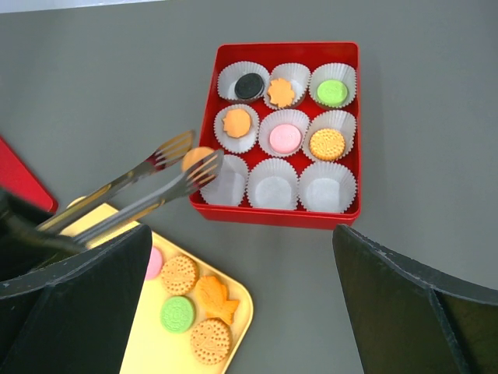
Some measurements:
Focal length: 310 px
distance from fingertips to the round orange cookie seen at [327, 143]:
295 mm
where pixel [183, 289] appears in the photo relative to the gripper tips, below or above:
below
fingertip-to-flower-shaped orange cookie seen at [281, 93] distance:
341 mm
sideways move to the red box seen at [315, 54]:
right: 101 mm
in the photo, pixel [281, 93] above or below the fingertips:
above
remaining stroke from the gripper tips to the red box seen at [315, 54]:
351 mm
